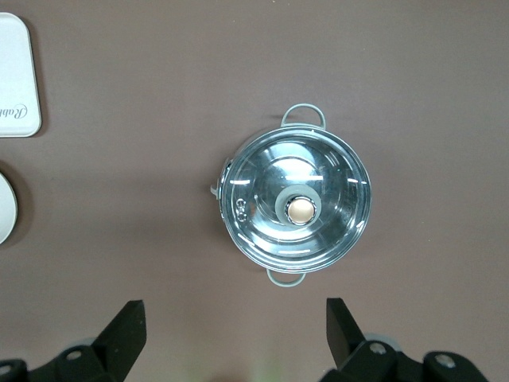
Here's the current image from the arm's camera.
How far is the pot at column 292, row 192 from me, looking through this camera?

Depth: 17.8 inches.

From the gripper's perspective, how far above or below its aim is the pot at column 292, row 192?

You need 1.0 inches up.

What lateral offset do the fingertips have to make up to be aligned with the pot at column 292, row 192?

For the pot at column 292, row 192: 2.6 inches right.

